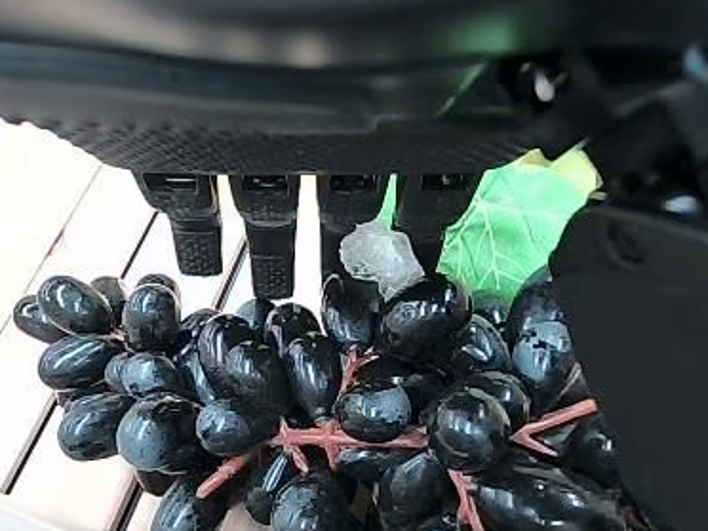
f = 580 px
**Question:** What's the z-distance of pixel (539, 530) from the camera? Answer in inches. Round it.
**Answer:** I'd estimate 4 inches.

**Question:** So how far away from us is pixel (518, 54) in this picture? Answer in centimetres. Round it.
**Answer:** Estimated at 6 centimetres.

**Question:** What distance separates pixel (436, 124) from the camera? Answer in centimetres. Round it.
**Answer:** 7 centimetres from the camera.

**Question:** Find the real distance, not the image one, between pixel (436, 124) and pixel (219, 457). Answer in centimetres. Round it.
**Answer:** Approximately 11 centimetres.

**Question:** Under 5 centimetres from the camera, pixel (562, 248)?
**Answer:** Nope.

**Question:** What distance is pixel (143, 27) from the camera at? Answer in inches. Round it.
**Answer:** Approximately 2 inches.

